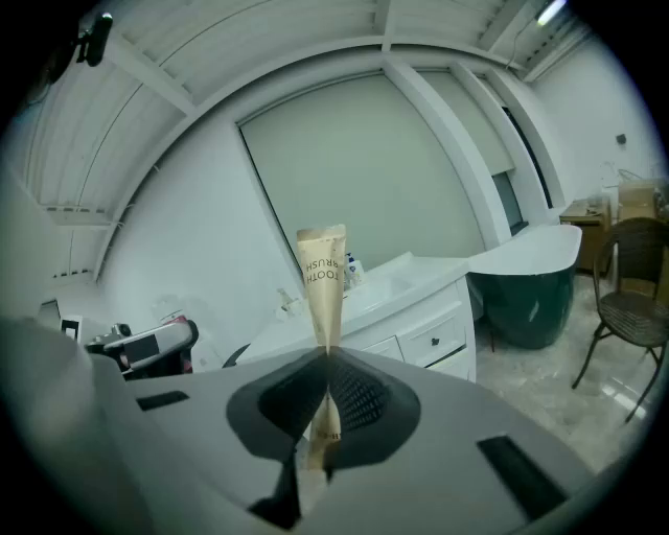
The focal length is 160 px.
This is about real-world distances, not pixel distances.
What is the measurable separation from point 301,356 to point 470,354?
32.67 inches

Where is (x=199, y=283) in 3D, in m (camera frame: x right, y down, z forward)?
(-1.037, 0.127, 1.001)

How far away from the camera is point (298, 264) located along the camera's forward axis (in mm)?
1168

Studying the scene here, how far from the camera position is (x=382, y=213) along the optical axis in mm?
1088

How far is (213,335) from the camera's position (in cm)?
104.5

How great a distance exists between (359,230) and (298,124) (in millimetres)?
1042

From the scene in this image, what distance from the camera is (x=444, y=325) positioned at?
1.668 ft

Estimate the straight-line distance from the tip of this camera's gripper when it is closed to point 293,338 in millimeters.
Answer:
525

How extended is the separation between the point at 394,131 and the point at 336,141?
1.660 feet

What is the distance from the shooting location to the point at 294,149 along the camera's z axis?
1058 millimetres

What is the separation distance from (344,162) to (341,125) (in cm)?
36.2

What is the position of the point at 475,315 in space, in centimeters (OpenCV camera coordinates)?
(108.3, 36.6, 93.9)

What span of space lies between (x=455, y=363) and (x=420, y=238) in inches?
34.02

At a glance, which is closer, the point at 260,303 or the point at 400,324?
the point at 400,324

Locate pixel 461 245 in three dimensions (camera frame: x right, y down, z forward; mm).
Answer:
(1055, -183, 1086)

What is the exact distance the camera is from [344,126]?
3.377ft

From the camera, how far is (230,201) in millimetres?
937

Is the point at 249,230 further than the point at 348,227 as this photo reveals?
No

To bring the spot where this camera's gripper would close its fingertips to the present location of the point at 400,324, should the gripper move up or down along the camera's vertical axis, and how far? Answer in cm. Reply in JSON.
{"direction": "down", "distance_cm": 14.9}

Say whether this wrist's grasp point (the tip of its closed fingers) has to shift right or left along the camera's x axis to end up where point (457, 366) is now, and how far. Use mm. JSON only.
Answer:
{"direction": "right", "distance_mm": 552}

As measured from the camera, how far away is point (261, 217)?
0.953 m

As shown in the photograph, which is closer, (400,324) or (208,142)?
(400,324)

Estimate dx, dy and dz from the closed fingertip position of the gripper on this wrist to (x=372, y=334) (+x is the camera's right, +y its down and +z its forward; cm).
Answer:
(14.4, 18.4, 41.2)

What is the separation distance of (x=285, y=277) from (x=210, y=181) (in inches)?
37.09

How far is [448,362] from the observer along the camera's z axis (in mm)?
519
